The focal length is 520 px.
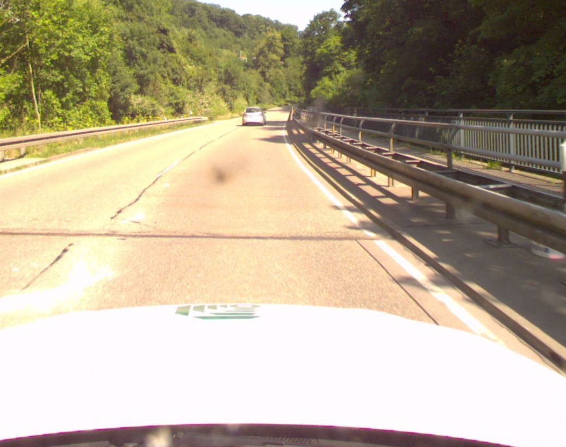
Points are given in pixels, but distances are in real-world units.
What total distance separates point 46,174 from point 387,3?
24.4 metres

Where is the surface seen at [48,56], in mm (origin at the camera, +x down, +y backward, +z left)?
(-7948, -23599, 11679)

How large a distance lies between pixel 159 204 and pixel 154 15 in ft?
199

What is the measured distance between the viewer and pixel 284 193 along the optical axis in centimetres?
948

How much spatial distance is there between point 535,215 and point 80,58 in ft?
75.2

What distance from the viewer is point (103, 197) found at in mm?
8652

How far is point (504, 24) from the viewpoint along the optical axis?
66.5ft

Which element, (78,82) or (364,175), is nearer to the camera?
(364,175)

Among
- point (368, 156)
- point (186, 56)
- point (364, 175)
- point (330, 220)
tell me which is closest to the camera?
point (330, 220)

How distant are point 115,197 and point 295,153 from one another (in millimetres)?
8987

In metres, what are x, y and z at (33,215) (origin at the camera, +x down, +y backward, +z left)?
(-0.07, -7.19, 3.57)

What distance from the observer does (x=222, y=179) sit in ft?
35.8

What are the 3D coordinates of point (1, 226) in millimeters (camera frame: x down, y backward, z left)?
(73, -6516, 3667)

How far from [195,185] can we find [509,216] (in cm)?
642

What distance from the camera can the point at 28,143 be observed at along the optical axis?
1408 cm

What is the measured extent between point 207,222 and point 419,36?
73.0ft

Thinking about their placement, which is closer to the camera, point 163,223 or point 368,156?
point 163,223

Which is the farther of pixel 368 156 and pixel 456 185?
pixel 368 156

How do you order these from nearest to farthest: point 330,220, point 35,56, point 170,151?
point 330,220 < point 170,151 < point 35,56

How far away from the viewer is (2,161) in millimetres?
12913

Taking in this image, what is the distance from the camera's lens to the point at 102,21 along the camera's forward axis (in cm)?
2662

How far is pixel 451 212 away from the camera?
724 cm

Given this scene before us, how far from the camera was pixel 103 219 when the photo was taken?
7.14m
